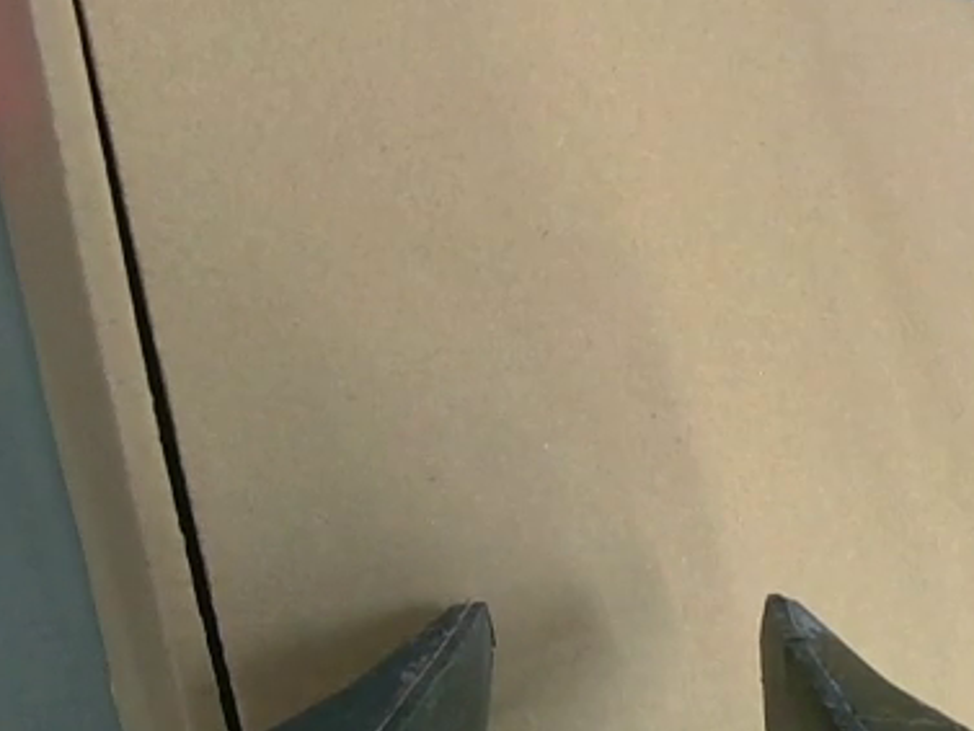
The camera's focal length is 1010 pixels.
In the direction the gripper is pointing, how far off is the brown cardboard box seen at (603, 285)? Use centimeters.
5.5 centimeters
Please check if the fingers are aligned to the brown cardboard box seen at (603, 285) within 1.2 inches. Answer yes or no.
Yes
